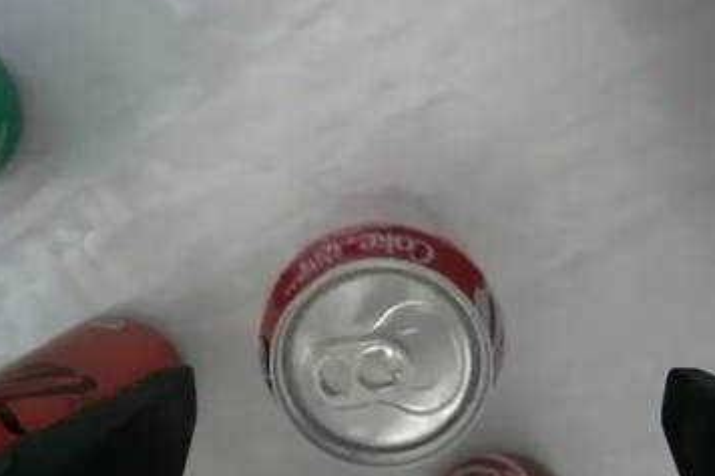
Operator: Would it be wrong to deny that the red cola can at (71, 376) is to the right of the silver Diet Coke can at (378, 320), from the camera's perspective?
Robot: no
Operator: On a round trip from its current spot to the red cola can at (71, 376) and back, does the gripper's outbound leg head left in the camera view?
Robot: yes
